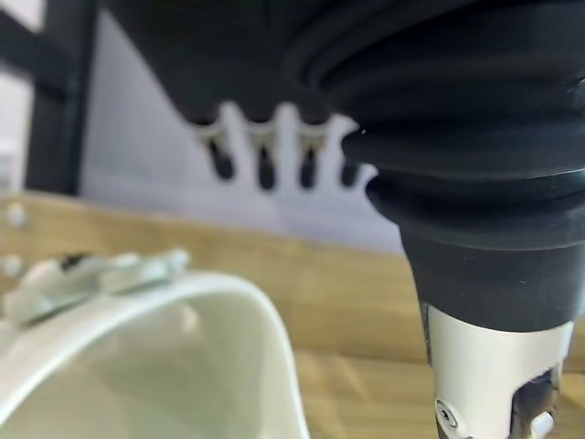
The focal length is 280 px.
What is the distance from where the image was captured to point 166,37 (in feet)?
0.242

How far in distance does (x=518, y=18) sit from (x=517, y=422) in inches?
5.48

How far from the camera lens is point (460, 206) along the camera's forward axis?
0.069 m

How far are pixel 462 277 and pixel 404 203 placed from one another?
0.095 ft

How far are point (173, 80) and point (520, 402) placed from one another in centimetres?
16.8

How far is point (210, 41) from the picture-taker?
73 mm

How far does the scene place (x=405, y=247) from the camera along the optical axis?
3.86 inches

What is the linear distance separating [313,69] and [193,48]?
0.109ft

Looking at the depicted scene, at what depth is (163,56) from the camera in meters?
0.081

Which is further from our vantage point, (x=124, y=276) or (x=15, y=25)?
(x=15, y=25)

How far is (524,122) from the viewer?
0.177 ft

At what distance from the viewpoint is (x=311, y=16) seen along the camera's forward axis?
0.198ft

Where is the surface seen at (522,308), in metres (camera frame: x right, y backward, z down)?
(0.062, -0.080, 0.020)

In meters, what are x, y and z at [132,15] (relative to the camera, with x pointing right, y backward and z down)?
(-0.041, -0.071, -0.055)

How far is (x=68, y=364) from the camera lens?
0.490ft

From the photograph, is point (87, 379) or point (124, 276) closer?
point (124, 276)

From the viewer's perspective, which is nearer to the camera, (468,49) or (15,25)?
(468,49)

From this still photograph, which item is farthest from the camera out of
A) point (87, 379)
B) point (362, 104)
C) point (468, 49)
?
point (87, 379)

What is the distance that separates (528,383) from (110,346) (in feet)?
0.622

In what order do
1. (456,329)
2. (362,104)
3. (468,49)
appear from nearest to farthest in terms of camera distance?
(468,49), (362,104), (456,329)

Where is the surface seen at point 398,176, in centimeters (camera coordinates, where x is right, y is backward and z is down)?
(2.8, -7.9, -1.6)

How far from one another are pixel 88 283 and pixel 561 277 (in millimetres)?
151

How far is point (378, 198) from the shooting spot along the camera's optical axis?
0.283ft
